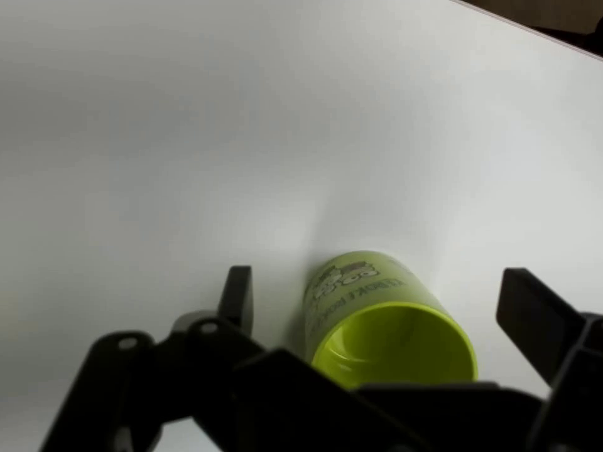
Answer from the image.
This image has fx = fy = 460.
[request] between the spot at pixel (598, 210) and the mug at (361, 285) which is further from camera
[reply] Between the spot at pixel (598, 210) and the mug at (361, 285), the greater distance from the camera belongs to the spot at pixel (598, 210).
[request] How much distance separates the camera from the spot at pixel (563, 295)?
[reply] From the lens, the spot at pixel (563, 295) is about 329 millimetres away.
[request] Give the depth of the spot at pixel (405, 156) relative to the camera.
[reply] Relative to the camera, the spot at pixel (405, 156) sits at a depth of 302 millimetres.
